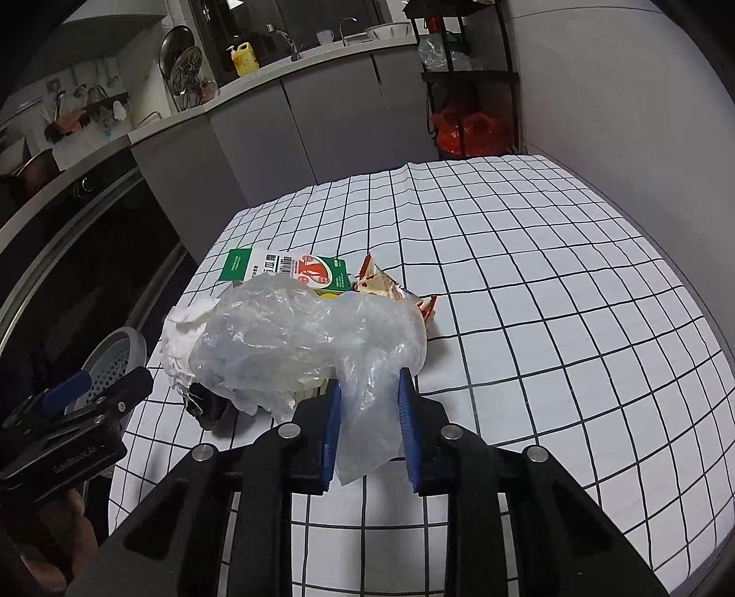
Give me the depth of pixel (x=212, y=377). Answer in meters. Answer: Roughly 0.126m from the viewpoint.
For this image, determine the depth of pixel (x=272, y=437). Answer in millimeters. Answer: 72mm from the camera.
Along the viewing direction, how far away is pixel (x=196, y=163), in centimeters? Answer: It's roughly 79.5cm from the lens.
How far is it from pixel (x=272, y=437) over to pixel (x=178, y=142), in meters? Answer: Around 1.085m.
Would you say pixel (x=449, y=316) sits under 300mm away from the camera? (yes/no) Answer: Yes.
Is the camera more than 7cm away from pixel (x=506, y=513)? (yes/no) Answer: Yes.
